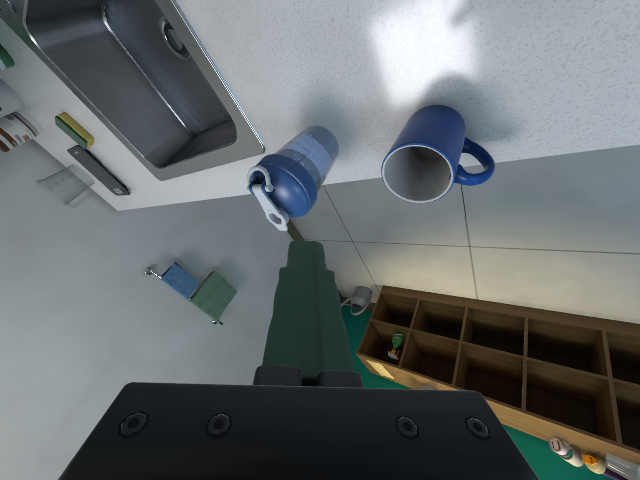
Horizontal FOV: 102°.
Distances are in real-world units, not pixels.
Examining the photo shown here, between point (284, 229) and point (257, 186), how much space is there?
0.244 ft

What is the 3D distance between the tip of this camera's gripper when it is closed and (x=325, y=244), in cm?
224.8

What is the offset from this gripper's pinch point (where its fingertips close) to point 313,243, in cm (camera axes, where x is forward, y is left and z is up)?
(-0.9, -0.5, 0.6)

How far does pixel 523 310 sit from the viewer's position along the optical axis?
1.803m

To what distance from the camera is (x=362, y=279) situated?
2584 mm

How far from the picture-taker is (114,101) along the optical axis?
711 mm

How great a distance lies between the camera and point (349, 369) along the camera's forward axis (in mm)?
76

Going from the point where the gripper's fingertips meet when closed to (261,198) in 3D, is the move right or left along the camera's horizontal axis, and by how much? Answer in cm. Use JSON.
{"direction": "left", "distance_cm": 6.8}

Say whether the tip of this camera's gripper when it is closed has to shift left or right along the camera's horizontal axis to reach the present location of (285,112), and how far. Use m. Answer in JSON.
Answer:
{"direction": "left", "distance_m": 0.047}

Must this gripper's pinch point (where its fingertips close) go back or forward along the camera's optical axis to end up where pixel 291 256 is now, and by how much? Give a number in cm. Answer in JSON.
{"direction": "back", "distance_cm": 2.6}

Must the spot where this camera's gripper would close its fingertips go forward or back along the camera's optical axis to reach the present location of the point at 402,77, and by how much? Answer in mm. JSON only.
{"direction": "forward", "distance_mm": 141}

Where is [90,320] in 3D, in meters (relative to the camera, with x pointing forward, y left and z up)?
(1.306, 1.161, -0.407)

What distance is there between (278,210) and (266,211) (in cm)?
2.1

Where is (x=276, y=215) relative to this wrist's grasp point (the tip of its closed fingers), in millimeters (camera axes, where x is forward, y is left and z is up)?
(206, 54, 43)

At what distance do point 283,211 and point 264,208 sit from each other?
2.7 cm

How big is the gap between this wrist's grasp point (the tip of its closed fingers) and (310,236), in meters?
2.265

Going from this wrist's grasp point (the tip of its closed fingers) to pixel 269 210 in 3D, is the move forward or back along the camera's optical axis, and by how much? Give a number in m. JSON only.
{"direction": "forward", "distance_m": 0.186}

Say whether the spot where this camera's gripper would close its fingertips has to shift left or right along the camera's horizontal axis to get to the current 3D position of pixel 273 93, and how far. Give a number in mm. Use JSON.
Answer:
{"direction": "left", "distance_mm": 64}

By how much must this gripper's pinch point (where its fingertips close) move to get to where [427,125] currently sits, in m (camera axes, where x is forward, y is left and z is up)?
(0.113, -0.126, 0.132)

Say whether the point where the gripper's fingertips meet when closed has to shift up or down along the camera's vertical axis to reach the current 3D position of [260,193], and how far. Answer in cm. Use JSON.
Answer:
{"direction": "up", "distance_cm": 6.8}
